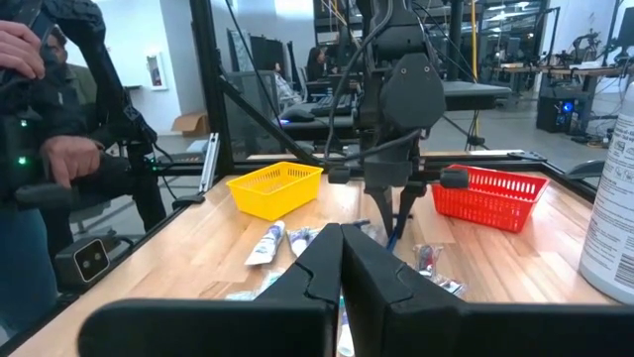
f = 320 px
Q1. Let me know the depth of the small white toothpaste tube at (263, 254).
Options: 261 millimeters | 423 millimeters
A1. 423 millimeters

Q2. Does the small white toothpaste tube at (263, 254) lie on the left-hand or right-hand side of the gripper?
Options: left | right
A2. left

Q3. As the gripper's camera sees it, which way, up or down, to aim at the small white toothpaste tube at (263, 254)?
Options: up | down
A3. down

